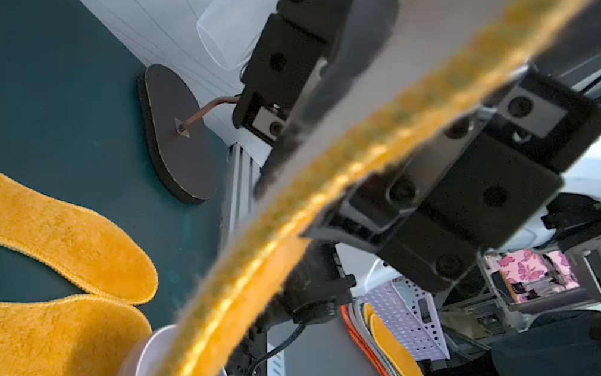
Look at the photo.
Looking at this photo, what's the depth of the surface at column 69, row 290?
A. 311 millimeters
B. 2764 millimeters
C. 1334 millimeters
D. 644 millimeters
A.
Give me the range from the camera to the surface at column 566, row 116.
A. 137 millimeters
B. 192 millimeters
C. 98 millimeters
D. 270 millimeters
A.
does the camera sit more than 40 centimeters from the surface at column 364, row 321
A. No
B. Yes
B.
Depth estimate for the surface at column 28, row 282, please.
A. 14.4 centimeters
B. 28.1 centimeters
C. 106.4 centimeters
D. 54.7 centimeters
B.
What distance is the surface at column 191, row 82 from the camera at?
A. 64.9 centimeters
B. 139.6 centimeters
A.
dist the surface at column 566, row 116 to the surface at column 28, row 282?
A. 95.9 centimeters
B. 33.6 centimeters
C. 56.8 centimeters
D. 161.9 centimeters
B.
